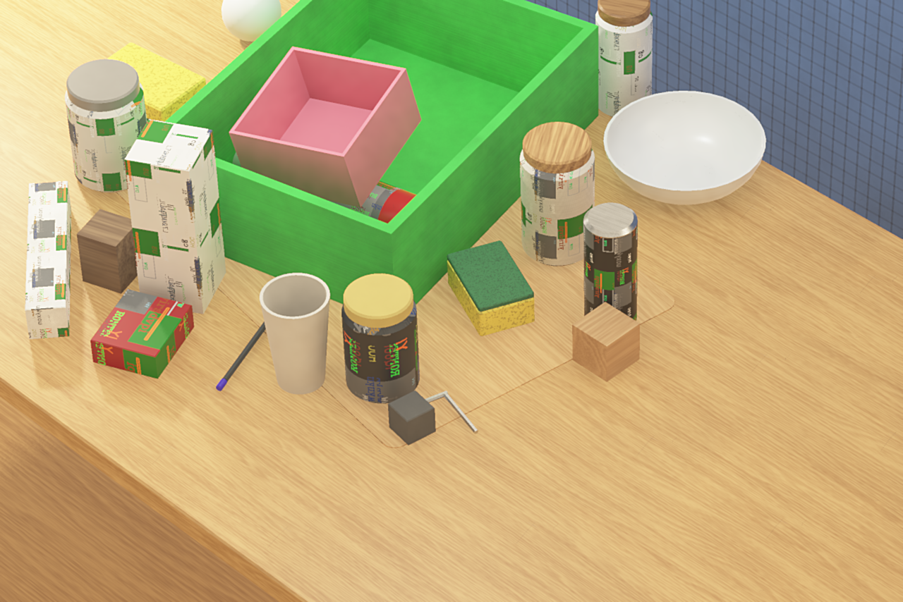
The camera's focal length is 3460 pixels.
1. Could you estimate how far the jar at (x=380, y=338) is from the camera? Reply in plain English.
Around 3.33 m.
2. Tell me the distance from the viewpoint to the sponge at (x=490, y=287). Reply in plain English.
It's 3.46 m away.
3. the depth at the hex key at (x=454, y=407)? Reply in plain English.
That's 3.38 m.
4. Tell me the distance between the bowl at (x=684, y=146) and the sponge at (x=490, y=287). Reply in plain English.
Roughly 0.34 m.
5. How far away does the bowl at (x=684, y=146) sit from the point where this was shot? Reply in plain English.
3.68 m, roughly.
